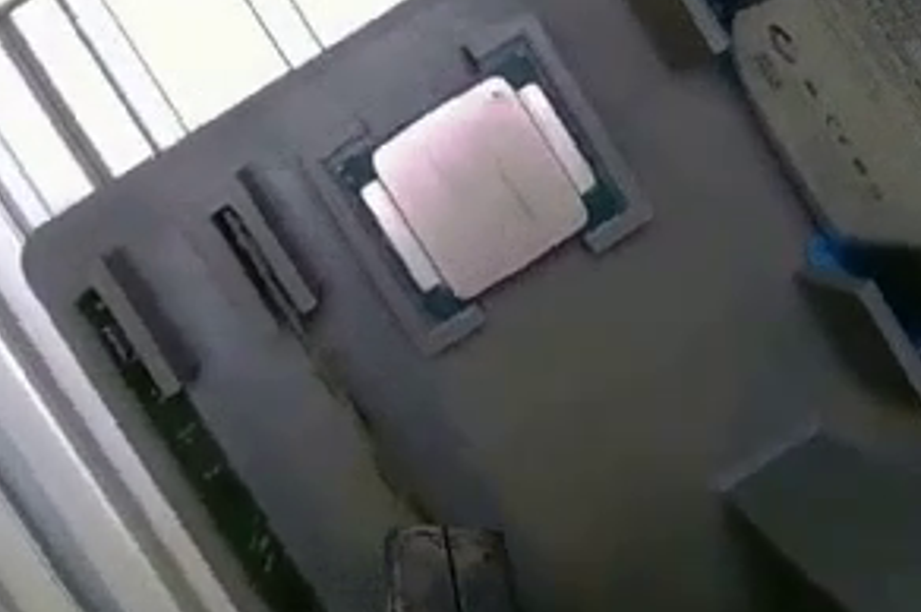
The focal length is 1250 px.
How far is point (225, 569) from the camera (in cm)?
30.9
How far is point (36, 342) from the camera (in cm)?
31.3
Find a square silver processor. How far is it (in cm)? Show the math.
Position in the image: (484, 184)
Opposite edges: (392, 242), (569, 132)
Span in pixels = √((569 − 392)² + (242 − 132)²) = 208 px
Physical span ≈ 4.9 cm
Distance from the camera = focal length × physical span / span in pixels = 1250 × 4.9 / 208 = 29.4 cm
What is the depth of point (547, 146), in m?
0.29
